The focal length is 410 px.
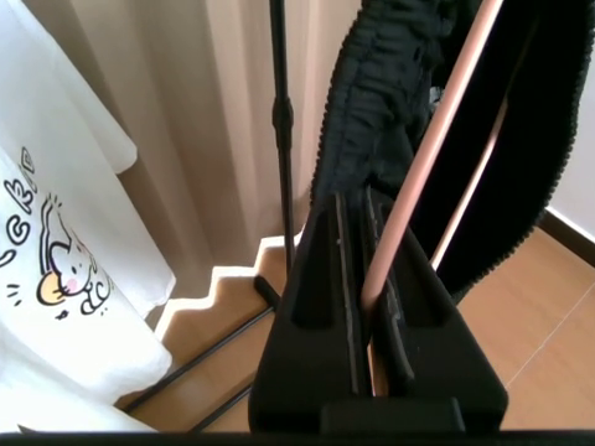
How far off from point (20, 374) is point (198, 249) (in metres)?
0.794

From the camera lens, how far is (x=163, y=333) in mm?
1290

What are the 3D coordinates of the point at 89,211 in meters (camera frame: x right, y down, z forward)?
(-0.332, -0.019, 0.670)

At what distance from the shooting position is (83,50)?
0.607 m

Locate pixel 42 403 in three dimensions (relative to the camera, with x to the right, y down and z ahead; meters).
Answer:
(-0.268, 0.190, 0.440)

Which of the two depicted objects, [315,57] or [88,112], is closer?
[88,112]

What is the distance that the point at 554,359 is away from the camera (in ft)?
3.916

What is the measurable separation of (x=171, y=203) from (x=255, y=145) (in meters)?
0.294

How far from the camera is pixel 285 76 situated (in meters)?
0.570

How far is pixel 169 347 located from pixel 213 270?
27.7 cm

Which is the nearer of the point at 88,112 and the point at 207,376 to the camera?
the point at 88,112

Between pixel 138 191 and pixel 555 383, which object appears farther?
pixel 555 383

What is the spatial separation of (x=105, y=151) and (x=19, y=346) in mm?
335

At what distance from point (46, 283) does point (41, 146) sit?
7.10 inches

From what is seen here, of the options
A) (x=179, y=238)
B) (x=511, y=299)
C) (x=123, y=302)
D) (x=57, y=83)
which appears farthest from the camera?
(x=511, y=299)

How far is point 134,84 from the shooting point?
2.445ft

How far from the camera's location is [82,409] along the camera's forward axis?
1.673 ft

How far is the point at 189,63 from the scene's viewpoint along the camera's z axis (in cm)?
77.7

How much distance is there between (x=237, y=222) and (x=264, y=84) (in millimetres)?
412

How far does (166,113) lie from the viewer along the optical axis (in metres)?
0.870

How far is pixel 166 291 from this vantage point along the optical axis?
40.19 inches

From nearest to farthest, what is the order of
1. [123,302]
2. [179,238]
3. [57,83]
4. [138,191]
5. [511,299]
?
[57,83]
[123,302]
[138,191]
[179,238]
[511,299]

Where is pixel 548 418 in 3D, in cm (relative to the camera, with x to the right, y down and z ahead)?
(71.2, 55.4, 108.7)
